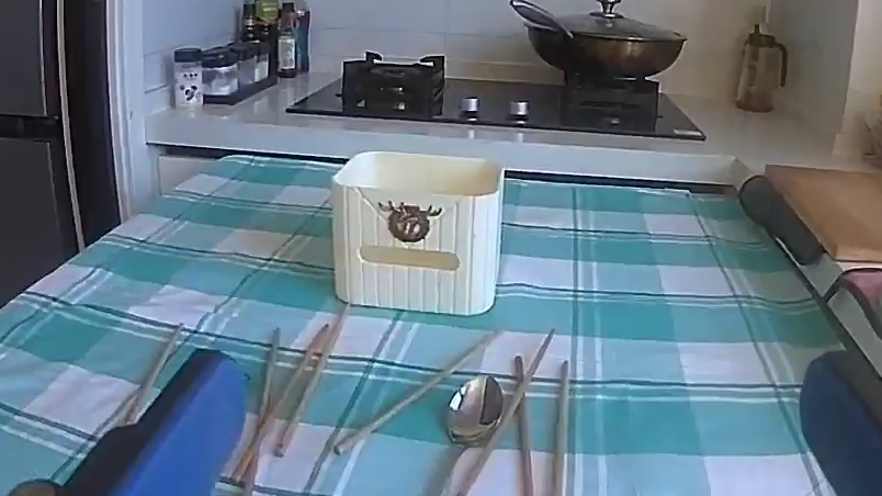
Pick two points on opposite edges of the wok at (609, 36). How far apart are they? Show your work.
True span ≈ 30.0 cm
Edges: (528, 38), (681, 35)
Apparent span = √((681 - 528)² + (38 - 35)²) = 153 px
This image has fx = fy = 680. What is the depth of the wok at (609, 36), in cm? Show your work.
Distance from the camera = focal length · true span / apparent span = 680 · 30.0 / 153 = 133.3 cm
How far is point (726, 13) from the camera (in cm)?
158.2
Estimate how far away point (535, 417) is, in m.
0.501
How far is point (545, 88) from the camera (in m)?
1.525
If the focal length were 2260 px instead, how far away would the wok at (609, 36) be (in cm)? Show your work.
Distance from the camera = focal length · true span / apparent span = 2260 · 30.0 / 153 = 443.1 cm
